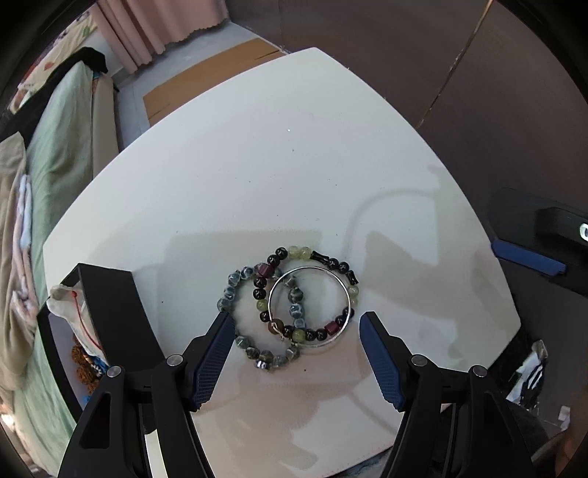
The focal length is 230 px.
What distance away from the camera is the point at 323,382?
138mm

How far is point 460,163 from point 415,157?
1.508 feet

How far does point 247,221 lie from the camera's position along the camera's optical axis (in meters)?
0.157

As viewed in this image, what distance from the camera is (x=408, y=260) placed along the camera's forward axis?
14.6 centimetres

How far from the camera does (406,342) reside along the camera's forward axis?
0.453 feet

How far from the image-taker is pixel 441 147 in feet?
1.529

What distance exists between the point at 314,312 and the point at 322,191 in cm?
8.4

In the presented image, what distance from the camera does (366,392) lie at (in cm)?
13.4

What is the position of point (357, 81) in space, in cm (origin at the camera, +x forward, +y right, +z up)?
(16.9, 6.1, 17.2)

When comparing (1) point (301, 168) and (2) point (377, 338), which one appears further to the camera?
(1) point (301, 168)

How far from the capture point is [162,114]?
72.1 cm

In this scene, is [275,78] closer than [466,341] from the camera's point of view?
No

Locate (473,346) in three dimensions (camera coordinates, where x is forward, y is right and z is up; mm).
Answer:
(131, 145, -74)

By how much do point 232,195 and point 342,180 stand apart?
0.082 m

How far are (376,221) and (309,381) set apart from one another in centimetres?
12.1

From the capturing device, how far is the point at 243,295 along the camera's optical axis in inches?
5.90

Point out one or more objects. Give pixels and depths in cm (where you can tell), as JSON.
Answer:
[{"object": "grey-blue bead bracelet", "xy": [230, 292]}, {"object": "silver bangle", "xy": [273, 294]}, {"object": "black open box", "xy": [107, 305], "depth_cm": 11.1}, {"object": "white table", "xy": [257, 177], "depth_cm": 16.1}]

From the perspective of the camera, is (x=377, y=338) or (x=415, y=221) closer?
(x=377, y=338)
